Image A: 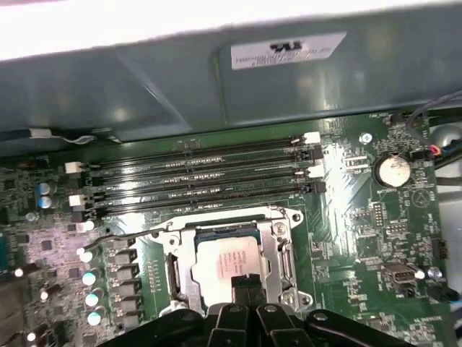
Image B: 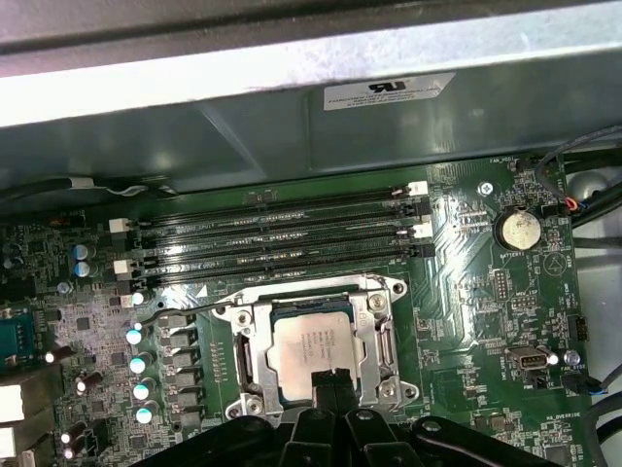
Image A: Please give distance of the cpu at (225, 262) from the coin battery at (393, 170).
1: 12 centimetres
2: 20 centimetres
1: 12 centimetres
